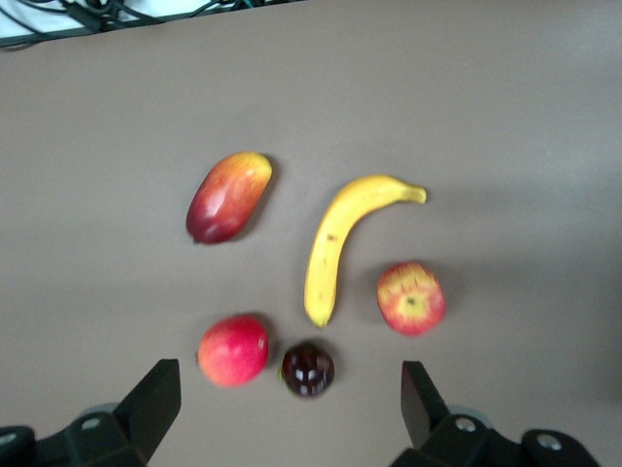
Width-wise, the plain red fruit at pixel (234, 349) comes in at 8.2 cm.
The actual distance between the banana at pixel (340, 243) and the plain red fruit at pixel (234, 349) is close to 16.2 cm.
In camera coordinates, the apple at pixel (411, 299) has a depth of 37.1 cm.
